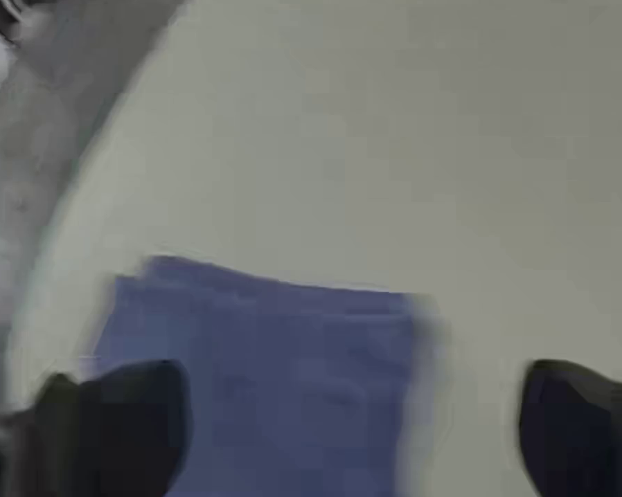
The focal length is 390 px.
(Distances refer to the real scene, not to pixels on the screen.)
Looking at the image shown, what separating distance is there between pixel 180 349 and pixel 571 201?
283mm

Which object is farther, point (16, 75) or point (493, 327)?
point (16, 75)

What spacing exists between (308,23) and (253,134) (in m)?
0.15

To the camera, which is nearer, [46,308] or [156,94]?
[46,308]

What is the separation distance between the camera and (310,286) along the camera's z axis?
0.842 ft

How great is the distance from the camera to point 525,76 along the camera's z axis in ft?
0.89

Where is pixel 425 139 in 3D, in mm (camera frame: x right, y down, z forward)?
(85, -80, 276)

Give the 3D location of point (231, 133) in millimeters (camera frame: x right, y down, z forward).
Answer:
(-71, -99, 332)

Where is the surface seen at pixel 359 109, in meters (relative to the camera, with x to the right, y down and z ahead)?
(0.039, -0.113, 0.304)

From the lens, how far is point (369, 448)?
0.672 ft

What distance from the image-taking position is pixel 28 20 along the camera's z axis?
2497 mm

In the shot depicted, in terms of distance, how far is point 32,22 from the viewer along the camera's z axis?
2.49 metres

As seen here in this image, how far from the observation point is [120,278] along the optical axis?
30.1cm

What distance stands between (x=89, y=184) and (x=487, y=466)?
15.94 inches

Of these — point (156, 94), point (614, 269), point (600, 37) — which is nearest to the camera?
point (614, 269)

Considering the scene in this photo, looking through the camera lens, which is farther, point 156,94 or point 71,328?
point 156,94

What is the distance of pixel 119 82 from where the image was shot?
1.50 meters

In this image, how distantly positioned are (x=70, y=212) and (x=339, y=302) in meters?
0.28

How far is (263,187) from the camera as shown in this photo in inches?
11.81

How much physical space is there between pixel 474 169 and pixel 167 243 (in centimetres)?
23.8

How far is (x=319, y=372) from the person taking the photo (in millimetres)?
229

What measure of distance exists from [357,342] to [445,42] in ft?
0.89

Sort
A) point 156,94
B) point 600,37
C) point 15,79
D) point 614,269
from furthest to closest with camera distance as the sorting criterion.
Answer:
1. point 15,79
2. point 156,94
3. point 600,37
4. point 614,269
